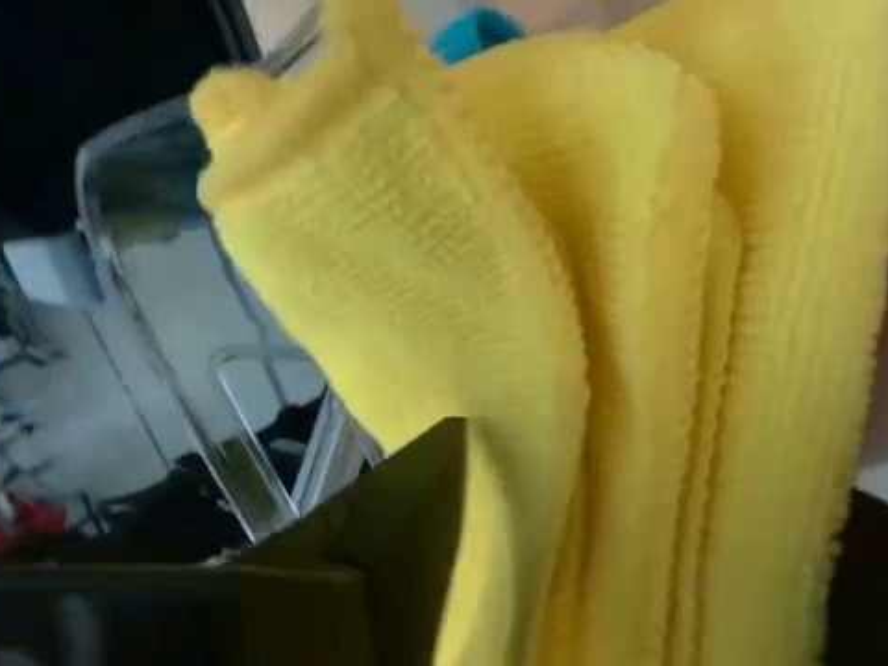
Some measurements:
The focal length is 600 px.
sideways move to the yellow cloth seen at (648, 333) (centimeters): 0.5 right
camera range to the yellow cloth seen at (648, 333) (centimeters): 8.3
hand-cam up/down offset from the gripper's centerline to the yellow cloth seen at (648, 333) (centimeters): 2.7 up
